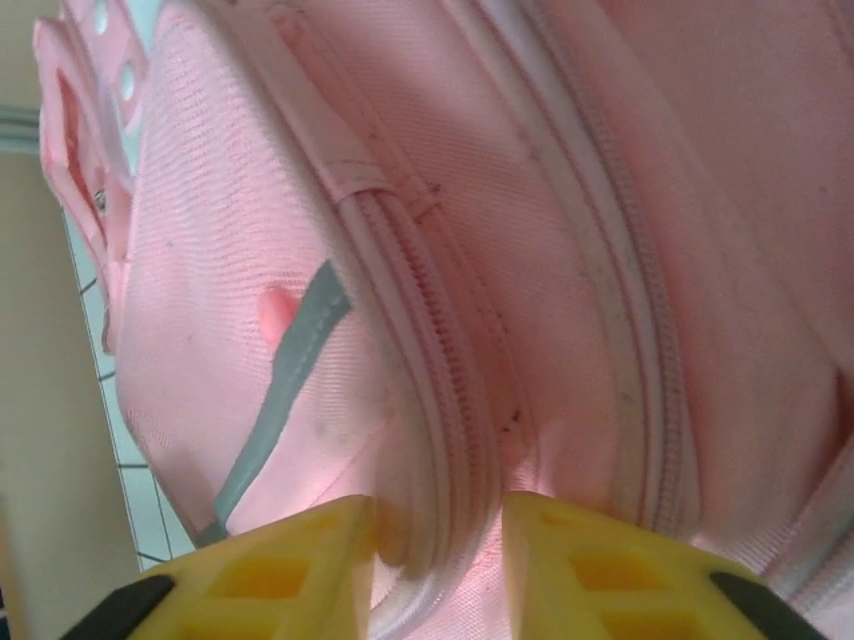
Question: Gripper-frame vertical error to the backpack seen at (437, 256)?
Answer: You'd move 44 millimeters up.

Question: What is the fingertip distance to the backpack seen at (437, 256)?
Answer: I'd put it at 46 millimeters.

